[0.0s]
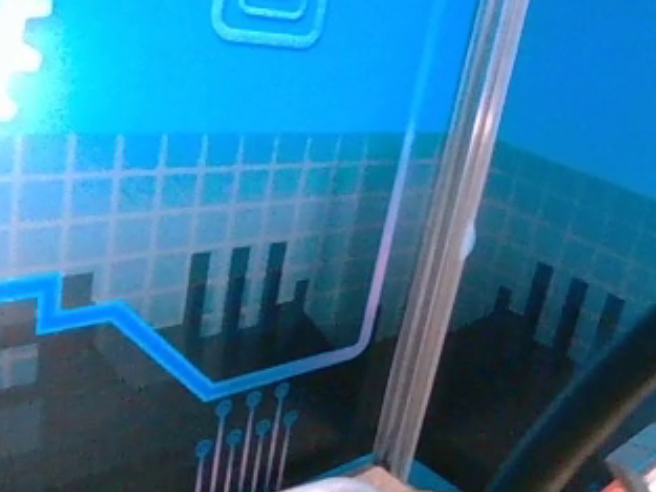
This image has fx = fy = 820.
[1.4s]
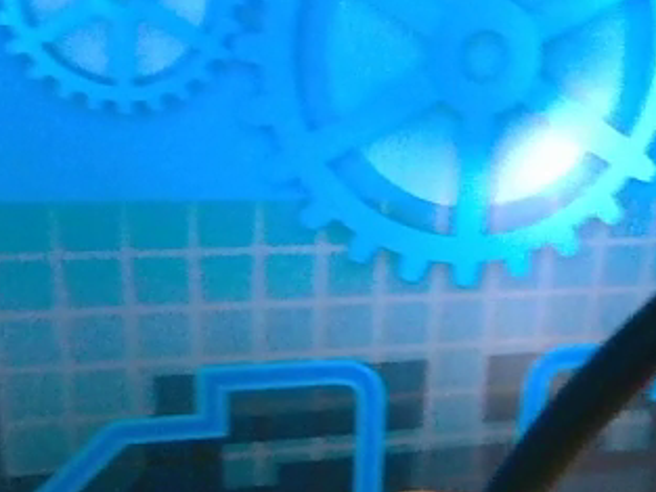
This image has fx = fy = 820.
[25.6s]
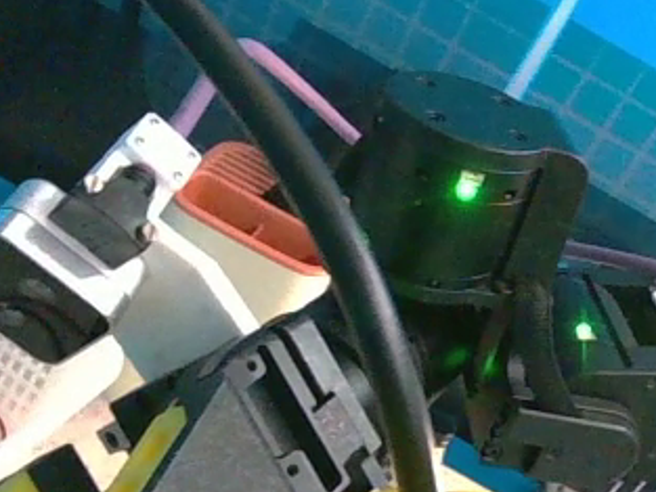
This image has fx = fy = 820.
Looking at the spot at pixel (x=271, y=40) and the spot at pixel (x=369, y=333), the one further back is the spot at pixel (x=271, y=40).
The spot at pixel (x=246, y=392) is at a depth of 182 millimetres.
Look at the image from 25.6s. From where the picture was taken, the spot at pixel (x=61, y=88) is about 808 millimetres away.
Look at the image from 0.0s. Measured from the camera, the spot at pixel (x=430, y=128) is 859 millimetres away.
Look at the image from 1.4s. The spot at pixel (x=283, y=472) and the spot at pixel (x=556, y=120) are 289 millimetres apart.
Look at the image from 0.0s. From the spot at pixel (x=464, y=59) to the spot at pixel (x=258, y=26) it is 270 millimetres.
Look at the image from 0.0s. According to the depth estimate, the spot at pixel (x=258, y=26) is 668 millimetres from the camera.
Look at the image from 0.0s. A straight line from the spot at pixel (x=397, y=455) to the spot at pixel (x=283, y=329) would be 278 millimetres long.
